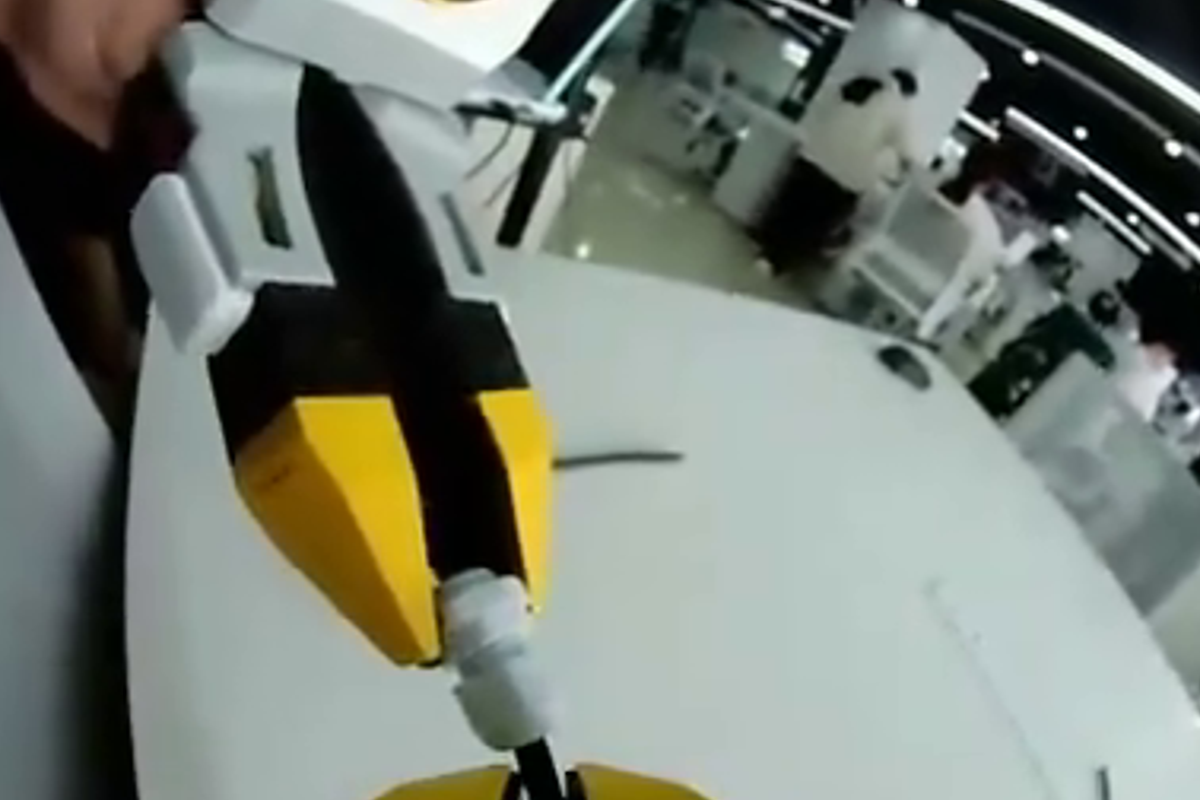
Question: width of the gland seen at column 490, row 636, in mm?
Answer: 14mm

